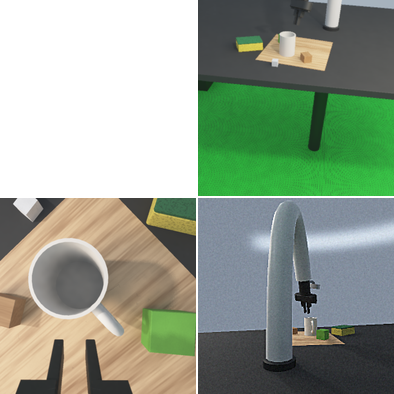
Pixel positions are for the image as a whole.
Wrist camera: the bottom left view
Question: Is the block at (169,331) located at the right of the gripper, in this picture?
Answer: Yes

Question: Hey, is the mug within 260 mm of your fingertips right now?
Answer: Yes

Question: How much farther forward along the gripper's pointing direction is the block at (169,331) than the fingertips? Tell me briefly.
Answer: About 58 mm.

